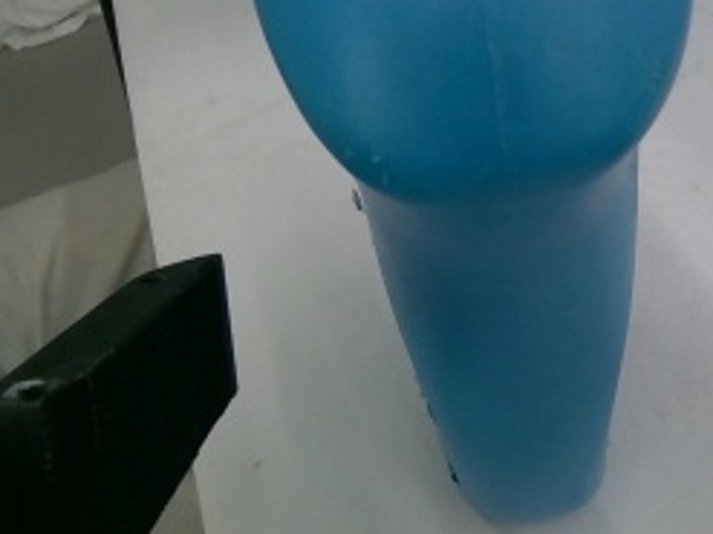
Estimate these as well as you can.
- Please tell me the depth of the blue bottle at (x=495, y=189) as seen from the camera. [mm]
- 63 mm
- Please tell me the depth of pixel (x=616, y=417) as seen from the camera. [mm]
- 183 mm
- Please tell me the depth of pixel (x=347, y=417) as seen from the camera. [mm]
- 208 mm
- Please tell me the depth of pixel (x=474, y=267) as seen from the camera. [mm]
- 77 mm
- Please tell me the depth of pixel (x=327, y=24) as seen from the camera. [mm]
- 63 mm
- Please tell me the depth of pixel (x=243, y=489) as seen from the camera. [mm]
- 205 mm
